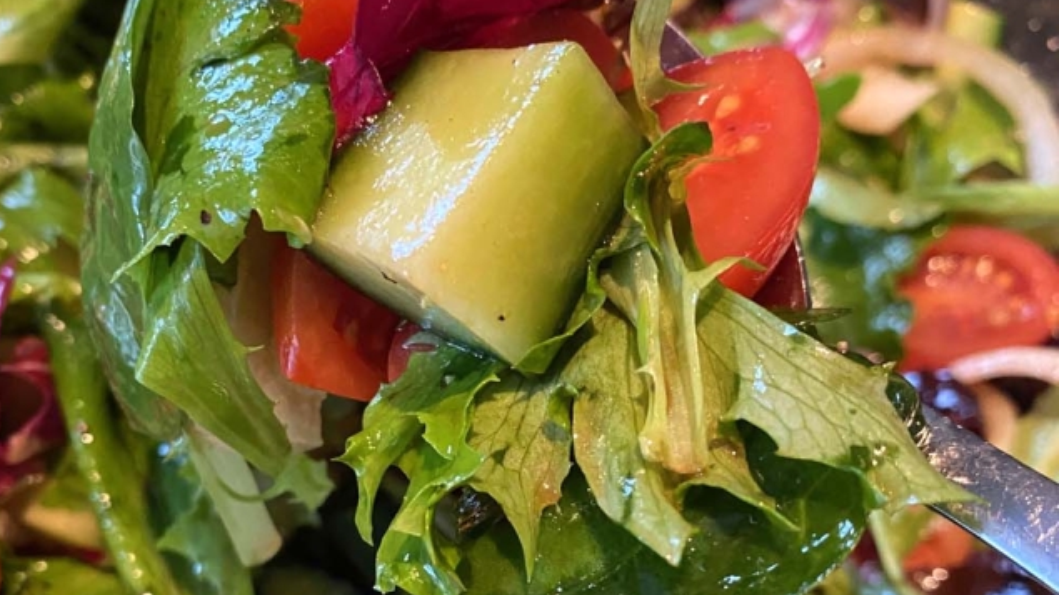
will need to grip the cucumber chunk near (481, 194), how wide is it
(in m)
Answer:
0.02 m.
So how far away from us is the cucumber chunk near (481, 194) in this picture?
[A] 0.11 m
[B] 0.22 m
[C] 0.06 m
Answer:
A
